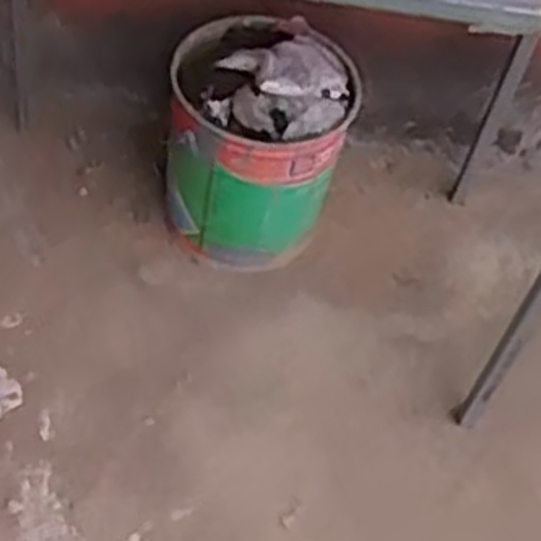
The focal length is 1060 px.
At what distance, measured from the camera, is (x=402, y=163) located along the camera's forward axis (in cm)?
211.0

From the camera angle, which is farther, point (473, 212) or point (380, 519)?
point (473, 212)

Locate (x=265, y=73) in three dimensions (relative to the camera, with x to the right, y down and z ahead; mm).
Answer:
(-9, -324, 1741)

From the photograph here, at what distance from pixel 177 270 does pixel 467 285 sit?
529 millimetres

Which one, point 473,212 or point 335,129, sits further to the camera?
point 473,212

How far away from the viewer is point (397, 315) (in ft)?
6.25

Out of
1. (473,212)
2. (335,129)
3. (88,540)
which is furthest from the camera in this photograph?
(473,212)

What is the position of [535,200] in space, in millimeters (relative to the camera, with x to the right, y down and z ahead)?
(503, -136, 2099)

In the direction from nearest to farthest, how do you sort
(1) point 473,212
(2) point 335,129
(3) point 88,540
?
1. (3) point 88,540
2. (2) point 335,129
3. (1) point 473,212

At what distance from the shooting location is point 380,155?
213.8 cm

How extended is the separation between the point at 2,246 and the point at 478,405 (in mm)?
832

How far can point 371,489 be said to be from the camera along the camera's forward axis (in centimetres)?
161.8

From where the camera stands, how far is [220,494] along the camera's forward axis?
5.230 ft

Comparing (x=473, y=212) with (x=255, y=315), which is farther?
(x=473, y=212)

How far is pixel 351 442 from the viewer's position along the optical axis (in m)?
1.67

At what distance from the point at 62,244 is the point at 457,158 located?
2.519ft

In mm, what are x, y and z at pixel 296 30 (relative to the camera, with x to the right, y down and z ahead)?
(44, -410, 1801)

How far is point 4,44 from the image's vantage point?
2.08 metres

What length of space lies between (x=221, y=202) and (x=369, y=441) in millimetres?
445

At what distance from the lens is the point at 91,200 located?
6.335 feet

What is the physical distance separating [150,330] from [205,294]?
0.12 m

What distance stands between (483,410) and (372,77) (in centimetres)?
71.8

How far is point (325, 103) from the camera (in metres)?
1.69
